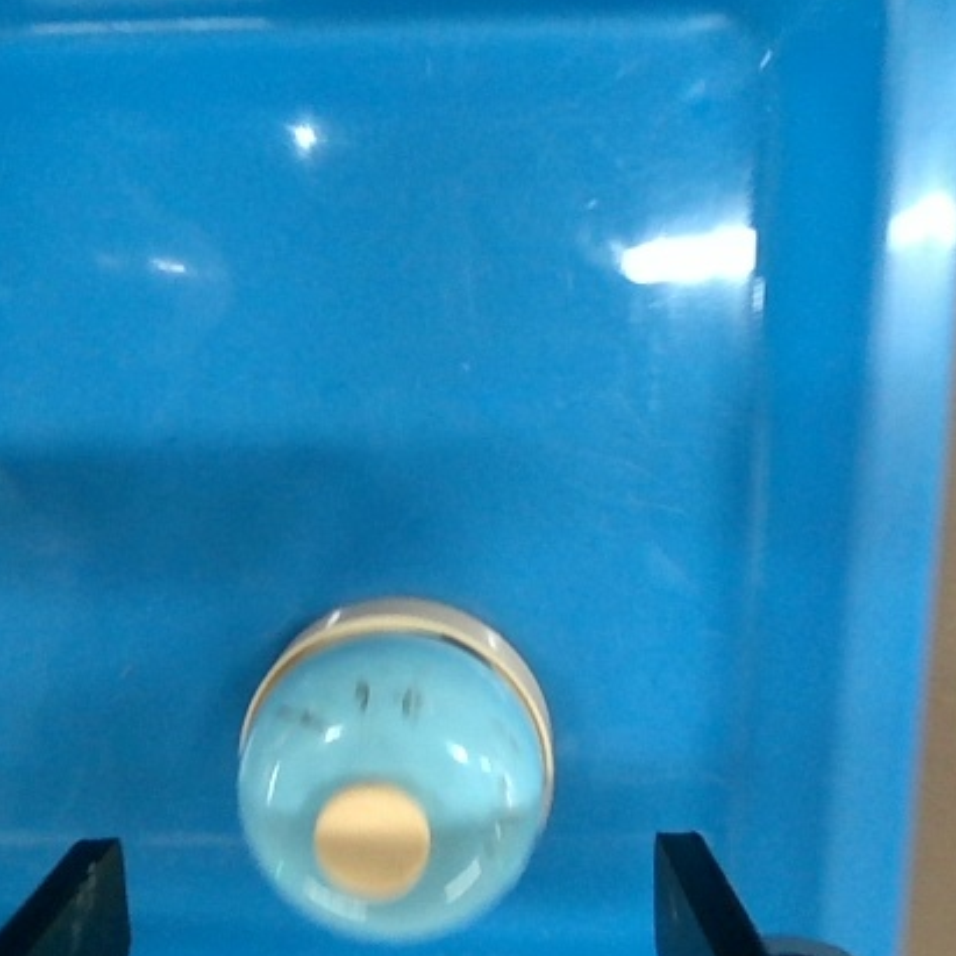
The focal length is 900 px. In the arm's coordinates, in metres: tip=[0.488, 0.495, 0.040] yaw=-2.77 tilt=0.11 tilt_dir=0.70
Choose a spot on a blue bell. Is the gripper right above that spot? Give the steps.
Blue bell: at (394, 766)
Going straight down, the gripper lands at: (390, 852)
Gap right in the image ≈ 0.002 m
Gap up in the image ≈ 0.020 m
Image right, in the arm's axes = (cos(yaw), sin(yaw)) = (cos(-2.77), sin(-2.77)) = (-0.932, -0.363)
Image up, in the arm's axes = (-sin(yaw), cos(yaw)) = (0.363, -0.932)
Move = gap right * image right + gap up * image up = 0.002 * (-0.932, -0.363) + 0.020 * (0.363, -0.932) = (0.005, -0.019) m
New position = tip + move = (0.488, 0.495) + (0.005, -0.019) = (0.493, 0.476) m
Distance to move = sqrt(0.005^2 + (-0.019)^2) = 0.01965 m
Lined up (within 0.02 m)? 0.01965 < 0.02, so yes
